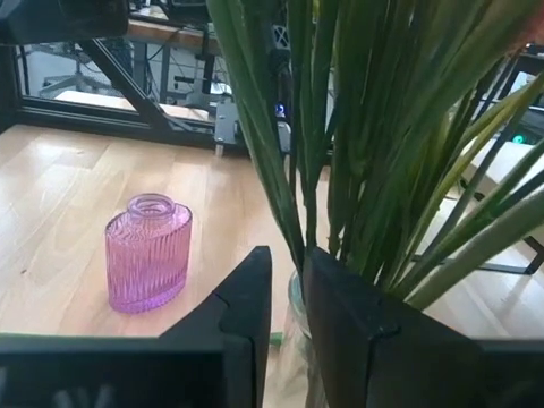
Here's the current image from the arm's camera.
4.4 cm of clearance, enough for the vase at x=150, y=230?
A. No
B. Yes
A. No
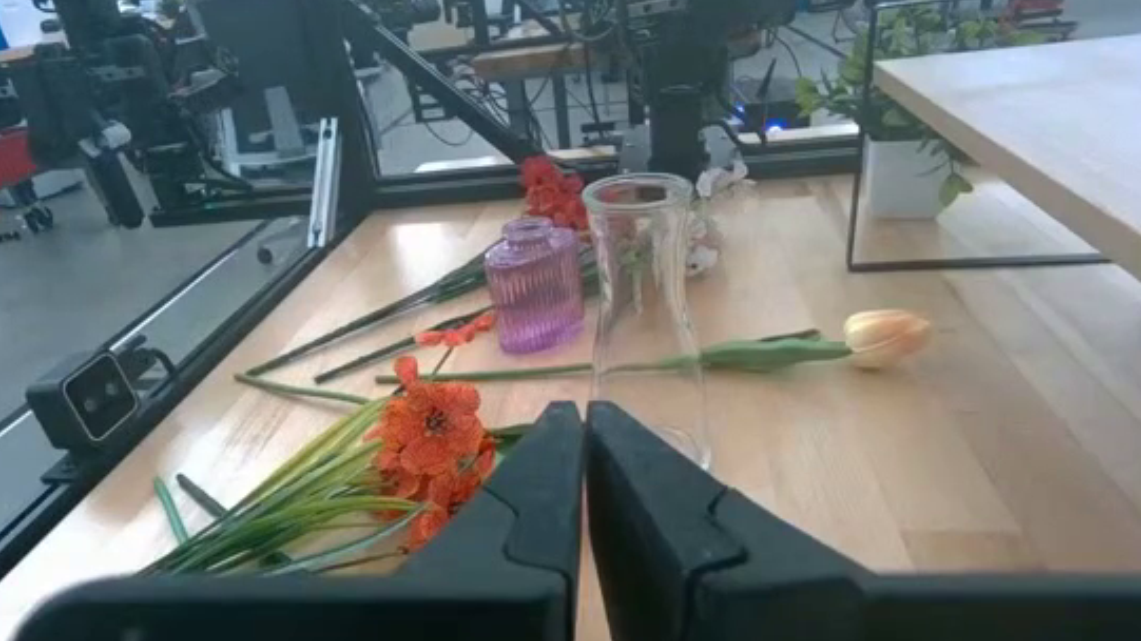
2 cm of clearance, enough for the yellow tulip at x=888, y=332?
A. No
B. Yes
A. No
